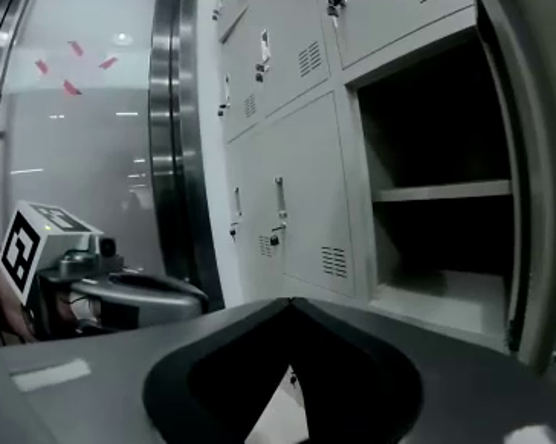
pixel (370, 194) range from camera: 391 millimeters.
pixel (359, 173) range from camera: 378 millimeters.
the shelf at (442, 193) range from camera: 310 millimeters.
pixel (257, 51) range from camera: 590 millimeters.
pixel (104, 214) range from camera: 838 millimeters.
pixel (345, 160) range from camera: 398 millimeters.
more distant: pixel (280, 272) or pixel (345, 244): Pixel (280, 272).
